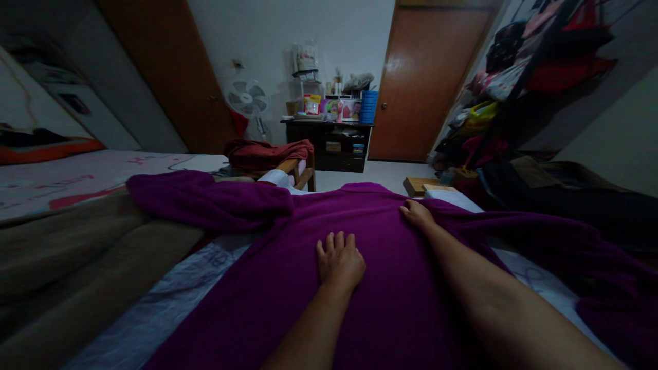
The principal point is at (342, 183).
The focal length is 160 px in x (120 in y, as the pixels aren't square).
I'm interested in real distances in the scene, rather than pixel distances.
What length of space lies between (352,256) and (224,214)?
0.27 m

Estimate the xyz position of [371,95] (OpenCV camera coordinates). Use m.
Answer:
(0.250, -0.997, 1.369)

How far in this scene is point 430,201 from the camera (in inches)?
21.08

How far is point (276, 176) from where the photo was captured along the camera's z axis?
518 millimetres

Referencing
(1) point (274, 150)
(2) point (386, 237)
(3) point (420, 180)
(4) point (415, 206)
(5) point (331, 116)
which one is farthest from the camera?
(5) point (331, 116)

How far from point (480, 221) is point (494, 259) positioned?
0.338 ft

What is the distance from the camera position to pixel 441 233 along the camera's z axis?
0.37m

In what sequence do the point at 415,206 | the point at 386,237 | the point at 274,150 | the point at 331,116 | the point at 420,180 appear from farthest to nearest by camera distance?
1. the point at 331,116
2. the point at 420,180
3. the point at 274,150
4. the point at 415,206
5. the point at 386,237

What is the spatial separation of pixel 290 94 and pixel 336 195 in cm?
168.4

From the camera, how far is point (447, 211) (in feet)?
1.54

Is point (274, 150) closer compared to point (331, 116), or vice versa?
point (274, 150)

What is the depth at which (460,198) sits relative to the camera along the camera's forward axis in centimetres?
55.6

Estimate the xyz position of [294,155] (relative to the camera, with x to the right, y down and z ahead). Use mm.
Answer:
(-210, -158, 695)

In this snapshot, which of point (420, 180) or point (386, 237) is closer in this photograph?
point (386, 237)

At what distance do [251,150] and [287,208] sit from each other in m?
0.43

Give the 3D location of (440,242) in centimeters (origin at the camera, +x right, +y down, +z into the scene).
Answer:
(20.9, 17.2, 34.1)

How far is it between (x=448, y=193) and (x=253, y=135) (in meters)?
2.42

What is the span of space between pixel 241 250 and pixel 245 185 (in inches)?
7.52

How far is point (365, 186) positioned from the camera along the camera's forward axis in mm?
614

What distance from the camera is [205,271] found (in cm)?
27.8

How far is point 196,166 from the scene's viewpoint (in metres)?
0.93

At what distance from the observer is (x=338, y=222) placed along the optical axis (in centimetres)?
45.3

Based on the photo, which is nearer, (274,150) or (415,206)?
(415,206)
